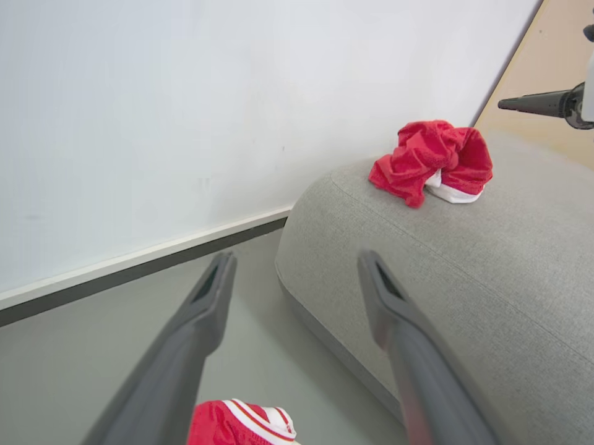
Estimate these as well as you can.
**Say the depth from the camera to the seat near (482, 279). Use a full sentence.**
In this image, the depth of the seat near (482, 279) is roughly 0.366 metres.

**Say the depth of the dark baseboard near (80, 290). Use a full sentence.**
In this image, the depth of the dark baseboard near (80, 290) is roughly 0.558 metres.

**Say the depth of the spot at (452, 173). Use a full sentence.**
In this image, the depth of the spot at (452, 173) is roughly 0.441 metres.

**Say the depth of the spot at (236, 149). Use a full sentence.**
In this image, the depth of the spot at (236, 149) is roughly 0.640 metres.

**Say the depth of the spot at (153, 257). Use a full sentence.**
In this image, the depth of the spot at (153, 257) is roughly 0.630 metres.

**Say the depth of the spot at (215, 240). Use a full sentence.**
In this image, the depth of the spot at (215, 240) is roughly 0.746 metres.

